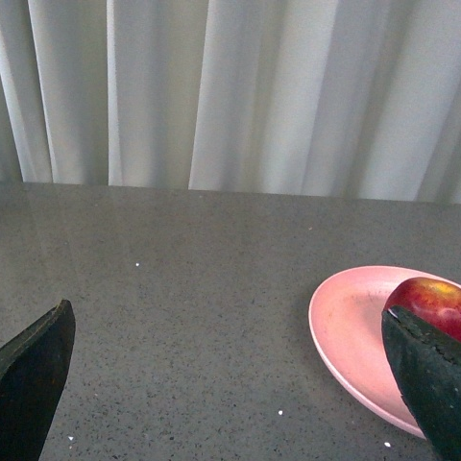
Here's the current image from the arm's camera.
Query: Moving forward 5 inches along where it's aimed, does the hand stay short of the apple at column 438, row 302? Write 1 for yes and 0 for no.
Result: 1
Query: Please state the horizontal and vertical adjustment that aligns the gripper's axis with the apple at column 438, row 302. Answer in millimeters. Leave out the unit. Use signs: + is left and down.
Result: -224, 162
